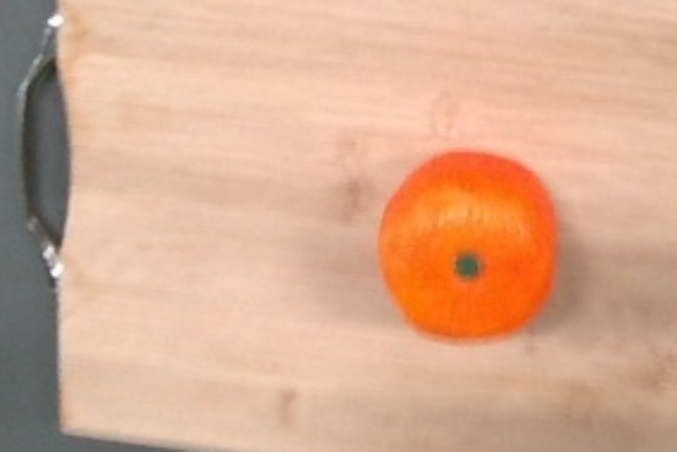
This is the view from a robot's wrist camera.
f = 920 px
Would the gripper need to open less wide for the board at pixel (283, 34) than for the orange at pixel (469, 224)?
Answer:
no
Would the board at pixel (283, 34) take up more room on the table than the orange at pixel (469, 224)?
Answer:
yes
